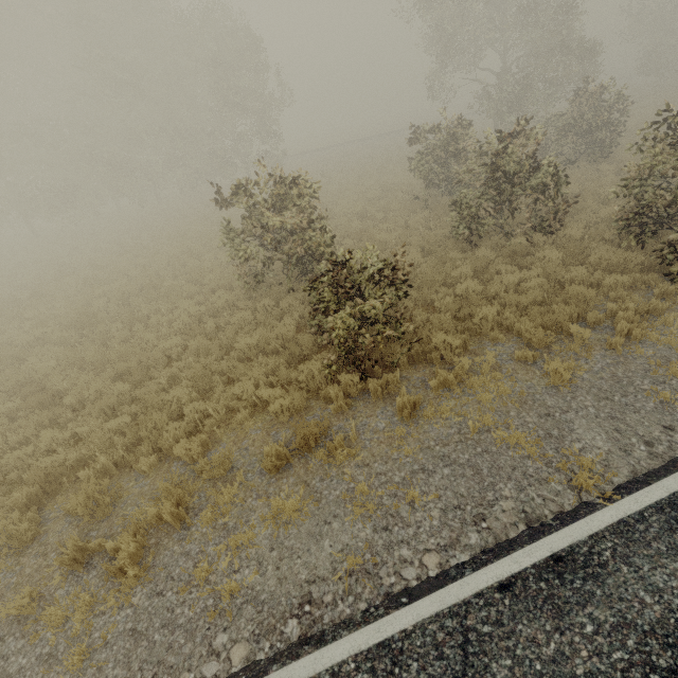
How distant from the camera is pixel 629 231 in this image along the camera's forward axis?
30.4 feet

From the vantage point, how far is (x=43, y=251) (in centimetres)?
2355

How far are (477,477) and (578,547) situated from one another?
4.28 feet

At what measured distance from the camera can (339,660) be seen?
3367mm

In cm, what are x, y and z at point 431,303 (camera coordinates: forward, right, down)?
(909, 249, -95)

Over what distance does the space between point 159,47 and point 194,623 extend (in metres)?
31.7

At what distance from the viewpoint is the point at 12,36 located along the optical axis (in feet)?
73.4

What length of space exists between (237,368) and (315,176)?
2468 cm

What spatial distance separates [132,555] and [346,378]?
4126 millimetres

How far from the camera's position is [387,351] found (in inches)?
286

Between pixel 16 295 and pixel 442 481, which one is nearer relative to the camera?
pixel 442 481

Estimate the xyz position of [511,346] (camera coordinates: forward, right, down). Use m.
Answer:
(6.92, 3.52, 0.16)

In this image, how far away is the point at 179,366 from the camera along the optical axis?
8.50 m

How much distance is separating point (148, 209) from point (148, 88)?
893 cm

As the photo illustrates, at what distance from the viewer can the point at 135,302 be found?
1227cm

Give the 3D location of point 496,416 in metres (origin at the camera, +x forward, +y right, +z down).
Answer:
(5.57, 2.59, 1.28)

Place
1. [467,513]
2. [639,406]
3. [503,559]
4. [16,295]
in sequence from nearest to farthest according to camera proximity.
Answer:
[503,559] → [467,513] → [639,406] → [16,295]

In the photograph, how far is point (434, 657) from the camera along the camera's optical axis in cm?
324

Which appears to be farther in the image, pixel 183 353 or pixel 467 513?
pixel 183 353

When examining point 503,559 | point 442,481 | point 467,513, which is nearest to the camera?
point 503,559

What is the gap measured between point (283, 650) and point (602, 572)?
11.3ft

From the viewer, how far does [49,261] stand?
773 inches

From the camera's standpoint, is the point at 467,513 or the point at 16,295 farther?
the point at 16,295
